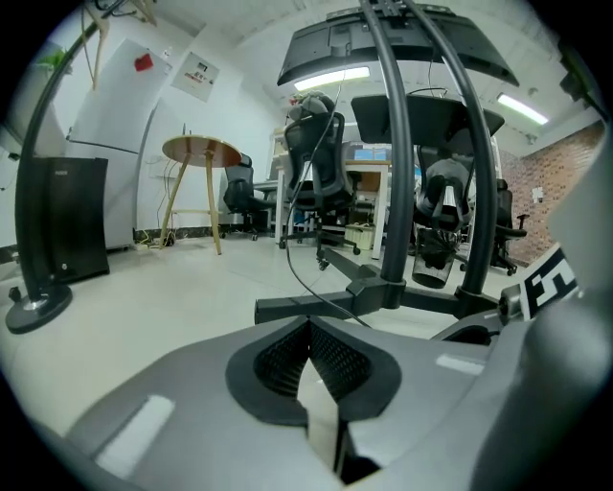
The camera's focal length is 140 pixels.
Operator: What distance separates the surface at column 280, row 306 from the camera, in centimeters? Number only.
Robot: 20.7
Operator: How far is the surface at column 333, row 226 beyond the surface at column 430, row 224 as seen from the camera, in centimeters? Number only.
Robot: 119.9
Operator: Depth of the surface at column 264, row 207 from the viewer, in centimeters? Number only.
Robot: 163.6
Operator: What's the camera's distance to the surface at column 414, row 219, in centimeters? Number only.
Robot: 108.1
